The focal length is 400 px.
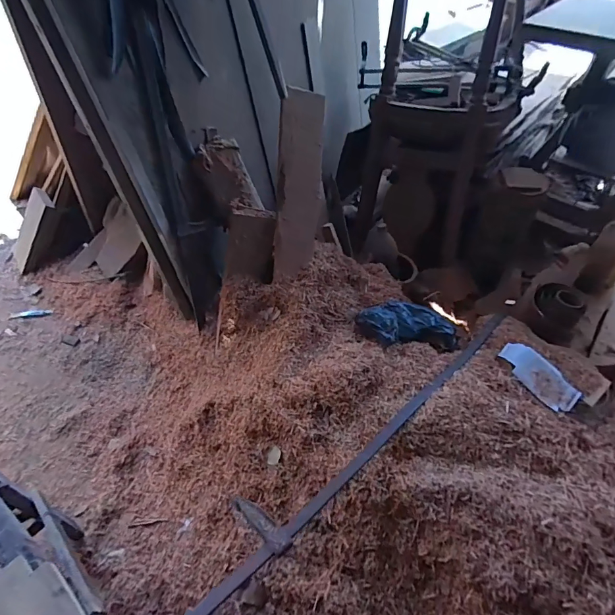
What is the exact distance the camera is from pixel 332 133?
1.67 meters

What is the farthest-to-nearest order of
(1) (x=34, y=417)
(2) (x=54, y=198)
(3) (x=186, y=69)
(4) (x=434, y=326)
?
(2) (x=54, y=198) > (1) (x=34, y=417) > (4) (x=434, y=326) > (3) (x=186, y=69)

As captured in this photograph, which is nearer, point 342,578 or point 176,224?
point 342,578

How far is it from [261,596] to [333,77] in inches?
68.85

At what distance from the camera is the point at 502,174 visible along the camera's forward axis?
1.42m

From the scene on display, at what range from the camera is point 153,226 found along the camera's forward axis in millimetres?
1035

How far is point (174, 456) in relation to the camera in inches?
44.02

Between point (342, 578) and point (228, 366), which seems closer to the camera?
point (342, 578)

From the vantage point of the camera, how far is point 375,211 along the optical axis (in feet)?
5.42

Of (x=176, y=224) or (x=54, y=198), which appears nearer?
(x=176, y=224)

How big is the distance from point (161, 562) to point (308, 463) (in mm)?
473

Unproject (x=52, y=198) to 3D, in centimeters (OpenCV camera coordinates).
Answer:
(-99.5, -42.5, 153.5)

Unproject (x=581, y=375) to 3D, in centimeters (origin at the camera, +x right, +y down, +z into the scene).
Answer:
(76.1, 18.9, 110.1)

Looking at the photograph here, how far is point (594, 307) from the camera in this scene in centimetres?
148.7

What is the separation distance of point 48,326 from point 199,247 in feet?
2.73

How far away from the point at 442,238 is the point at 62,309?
153.0 centimetres

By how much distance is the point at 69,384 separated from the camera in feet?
4.50

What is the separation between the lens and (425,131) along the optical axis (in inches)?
55.99

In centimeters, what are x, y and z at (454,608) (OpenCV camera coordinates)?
(28.1, 57.5, 75.7)

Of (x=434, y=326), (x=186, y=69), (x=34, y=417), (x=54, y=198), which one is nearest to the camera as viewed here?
(x=186, y=69)

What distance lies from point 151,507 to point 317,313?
0.71 m

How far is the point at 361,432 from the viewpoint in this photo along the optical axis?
0.90m

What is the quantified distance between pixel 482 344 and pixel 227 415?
0.74 m
